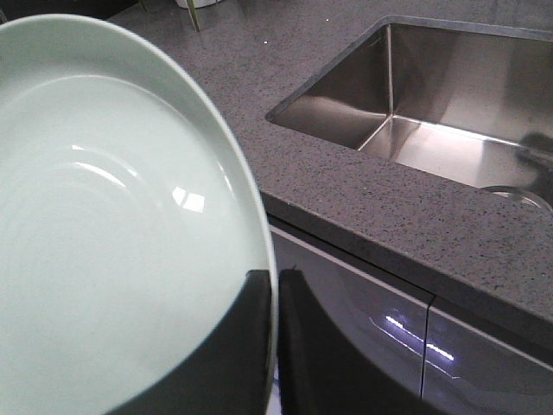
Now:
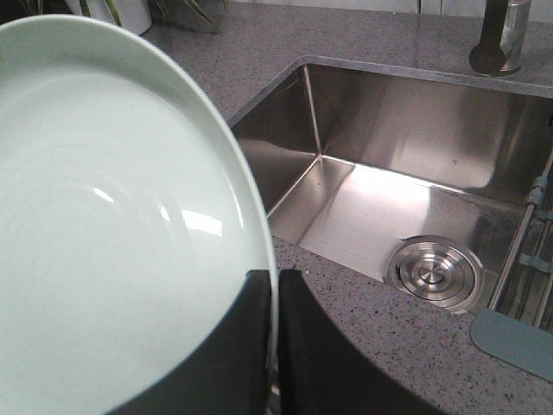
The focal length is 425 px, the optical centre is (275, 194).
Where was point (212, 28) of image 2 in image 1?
out of view
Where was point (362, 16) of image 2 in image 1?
out of view
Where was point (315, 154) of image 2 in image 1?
[386, 114]
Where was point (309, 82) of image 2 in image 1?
[390, 42]
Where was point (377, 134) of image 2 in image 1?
[453, 93]
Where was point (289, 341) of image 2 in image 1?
on the gripper
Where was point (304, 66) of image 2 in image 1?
[388, 25]
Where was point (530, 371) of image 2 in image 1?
out of view
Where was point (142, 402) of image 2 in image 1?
on the gripper
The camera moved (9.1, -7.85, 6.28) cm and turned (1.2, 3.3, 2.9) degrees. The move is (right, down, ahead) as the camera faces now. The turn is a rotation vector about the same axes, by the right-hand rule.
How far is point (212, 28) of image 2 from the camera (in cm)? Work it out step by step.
Same point in image 1: out of view, so can't triangulate
Estimated depth: about 87.8 cm
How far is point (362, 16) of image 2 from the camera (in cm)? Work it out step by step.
Same point in image 1: out of view, so can't triangulate
Estimated depth: about 77.8 cm
